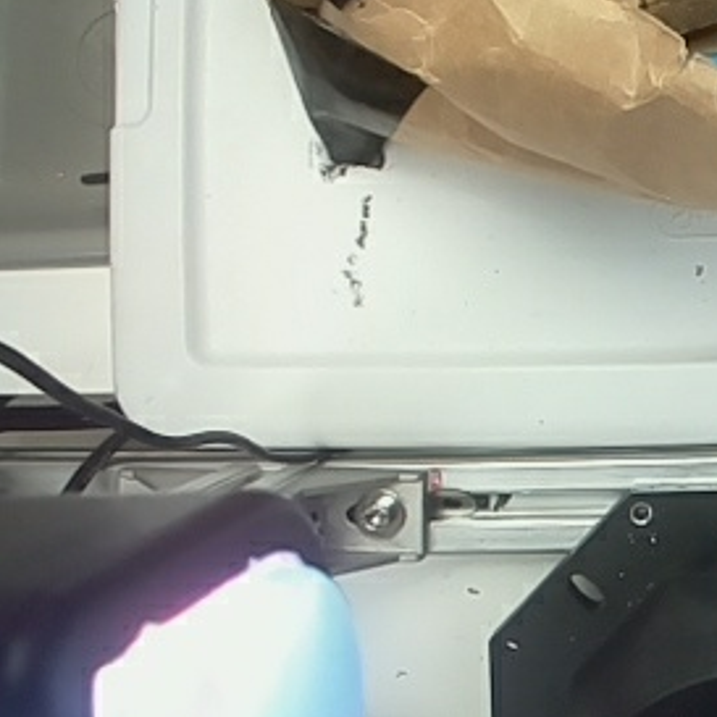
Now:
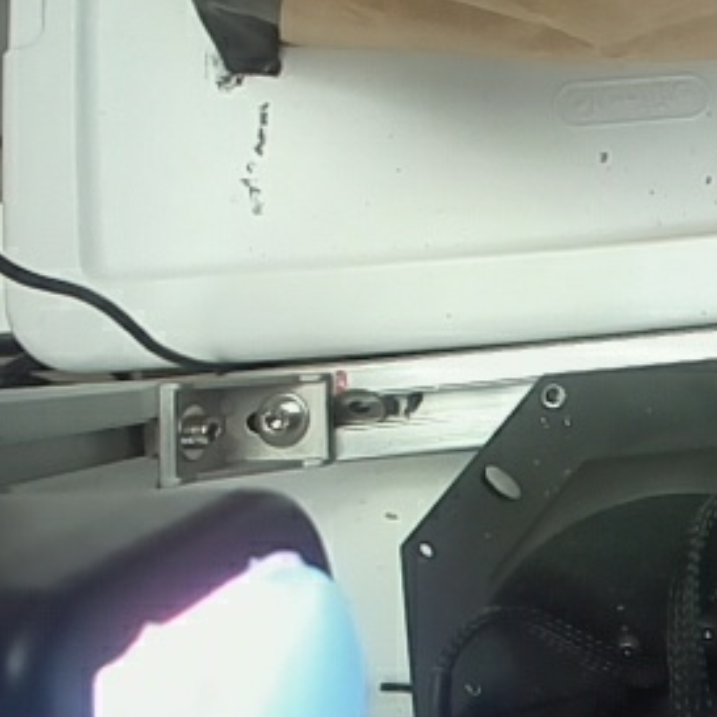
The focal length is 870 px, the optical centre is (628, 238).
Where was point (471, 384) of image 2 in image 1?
[560, 491]
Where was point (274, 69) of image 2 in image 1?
[378, 163]
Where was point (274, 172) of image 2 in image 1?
[374, 265]
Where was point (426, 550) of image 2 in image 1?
[512, 647]
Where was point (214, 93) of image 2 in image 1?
[317, 181]
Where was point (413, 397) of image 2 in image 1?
[503, 497]
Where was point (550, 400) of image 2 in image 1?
[638, 517]
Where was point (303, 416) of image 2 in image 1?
[400, 511]
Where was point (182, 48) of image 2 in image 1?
[286, 133]
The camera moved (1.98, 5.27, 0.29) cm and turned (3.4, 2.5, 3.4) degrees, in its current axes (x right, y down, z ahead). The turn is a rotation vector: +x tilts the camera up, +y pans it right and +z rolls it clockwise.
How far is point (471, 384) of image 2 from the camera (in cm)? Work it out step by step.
Match in image 1: (560, 491)
Lens distortion: small
Without the rotation = (560, 491) rotated by (-3.4, -2.5, -3.4) degrees = (537, 554)
Parallax in y = 554 − 384 = 170 px
Pixels from centre = 554 − 238 = 316 px
Depth = (focal length × move down − pixels from centre × move ahead) ÷ parallax = (870 × 5.27 − 316 × 0.29) ÷ 170 = (4584.9 − 91.64) ÷ 170 = 4493.26 ÷ 170 = 26.4 cm
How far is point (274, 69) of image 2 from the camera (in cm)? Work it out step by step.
Match in image 1: (378, 163)
Lens distortion: small
Without the rotation = (378, 163) rotated by (-3.4, -2.5, -3.4) degrees = (335, 230)
Parallax in y = 230 − 69 = 161 px
Pixels from centre = 230 − 238 = -8 px
Depth = (focal length × move down − pixels from centre × move ahead) ÷ parallax = (870 × 5.27 − (-8) × 0.29) ÷ 161 = (4584.9 − (-2.32)) ÷ 161 = 4587.22 ÷ 161 = 28.5 cm
